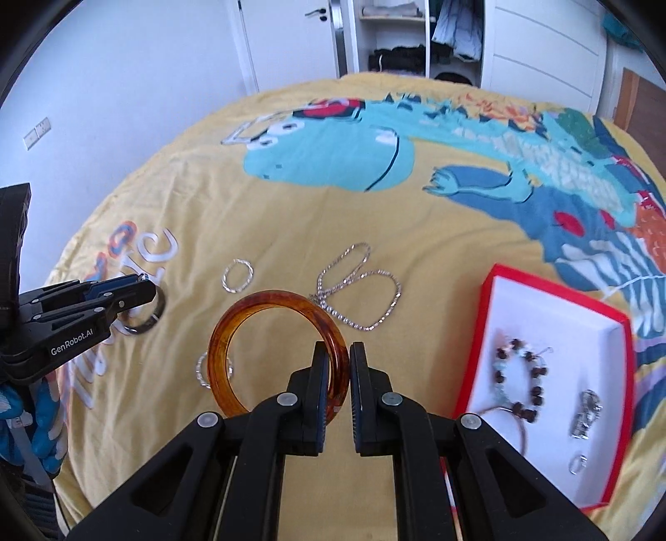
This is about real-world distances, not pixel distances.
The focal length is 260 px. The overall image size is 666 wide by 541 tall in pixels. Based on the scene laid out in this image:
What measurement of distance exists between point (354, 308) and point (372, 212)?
13.0 cm

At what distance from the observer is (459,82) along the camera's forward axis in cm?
116.3

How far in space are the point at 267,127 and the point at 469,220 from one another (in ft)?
1.715

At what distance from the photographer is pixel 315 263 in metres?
0.266

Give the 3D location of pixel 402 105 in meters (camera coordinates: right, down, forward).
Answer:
(0.159, -0.444, 0.512)

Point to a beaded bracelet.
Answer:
[520,376]

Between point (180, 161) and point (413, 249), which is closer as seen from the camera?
point (413, 249)

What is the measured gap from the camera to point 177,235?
0.324 metres

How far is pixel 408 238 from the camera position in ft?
0.885

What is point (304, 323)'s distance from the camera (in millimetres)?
230

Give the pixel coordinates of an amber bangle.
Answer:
(266, 333)

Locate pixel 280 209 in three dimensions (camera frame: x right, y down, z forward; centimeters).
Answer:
(-7.7, -9.8, 32.1)

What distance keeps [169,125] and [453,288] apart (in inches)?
74.70

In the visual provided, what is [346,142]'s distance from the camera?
42.1cm

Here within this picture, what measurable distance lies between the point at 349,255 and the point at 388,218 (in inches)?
2.84

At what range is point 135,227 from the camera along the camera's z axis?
0.358m

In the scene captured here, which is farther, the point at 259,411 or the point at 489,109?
the point at 489,109

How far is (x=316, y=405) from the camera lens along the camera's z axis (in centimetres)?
7.8

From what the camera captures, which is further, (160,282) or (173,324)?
(160,282)
